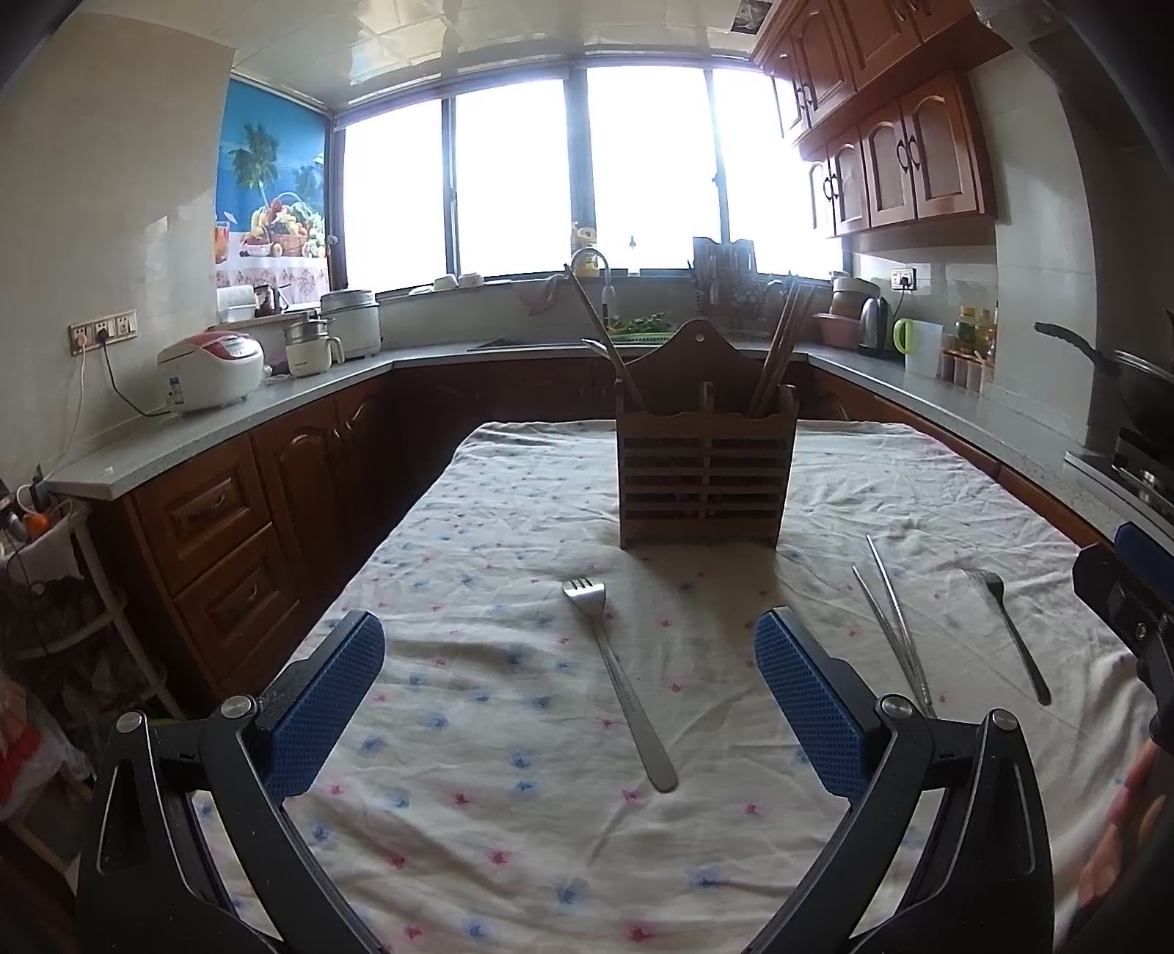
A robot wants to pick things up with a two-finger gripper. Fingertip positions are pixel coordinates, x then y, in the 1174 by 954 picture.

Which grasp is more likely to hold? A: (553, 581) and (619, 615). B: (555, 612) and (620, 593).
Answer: B

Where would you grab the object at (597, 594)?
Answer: [[553, 606], [615, 589]]

